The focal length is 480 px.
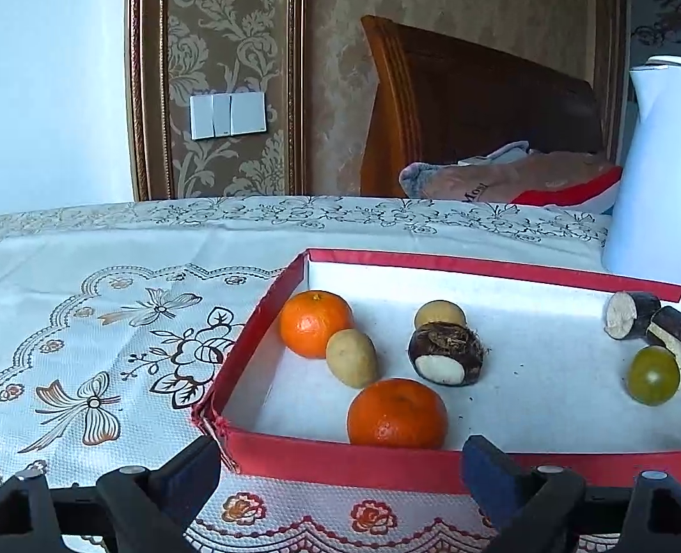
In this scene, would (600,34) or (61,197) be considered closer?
(61,197)

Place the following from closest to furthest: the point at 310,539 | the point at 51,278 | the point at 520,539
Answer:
1. the point at 520,539
2. the point at 310,539
3. the point at 51,278

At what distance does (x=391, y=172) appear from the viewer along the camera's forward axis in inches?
48.47

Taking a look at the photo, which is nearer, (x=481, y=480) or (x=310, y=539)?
(x=481, y=480)

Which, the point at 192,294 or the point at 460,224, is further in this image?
the point at 460,224

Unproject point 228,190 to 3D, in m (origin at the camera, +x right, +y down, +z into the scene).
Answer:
(-0.237, -0.186, 0.997)

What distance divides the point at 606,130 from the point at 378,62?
217.3cm

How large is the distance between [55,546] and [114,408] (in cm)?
19.1

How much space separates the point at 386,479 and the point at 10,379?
0.24 m

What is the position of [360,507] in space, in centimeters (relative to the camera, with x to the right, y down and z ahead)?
(0.8, 9.4, 18.0)

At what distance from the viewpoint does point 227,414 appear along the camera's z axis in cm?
20.1

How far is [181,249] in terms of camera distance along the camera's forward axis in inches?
17.75

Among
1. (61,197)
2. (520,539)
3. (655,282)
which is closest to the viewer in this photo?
(520,539)

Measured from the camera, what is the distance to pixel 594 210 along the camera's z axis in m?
1.27

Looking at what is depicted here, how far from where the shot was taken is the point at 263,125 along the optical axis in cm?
99.8

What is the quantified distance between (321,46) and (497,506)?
1186 mm

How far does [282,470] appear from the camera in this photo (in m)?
0.18

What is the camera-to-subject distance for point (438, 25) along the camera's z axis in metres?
1.37

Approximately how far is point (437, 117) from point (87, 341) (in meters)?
1.20

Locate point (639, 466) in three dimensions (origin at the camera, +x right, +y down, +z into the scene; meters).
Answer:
(0.126, 0.076, 0.161)

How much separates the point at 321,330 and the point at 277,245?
0.22 metres

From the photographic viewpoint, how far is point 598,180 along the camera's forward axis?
1484 mm

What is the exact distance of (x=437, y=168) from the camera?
1225 millimetres
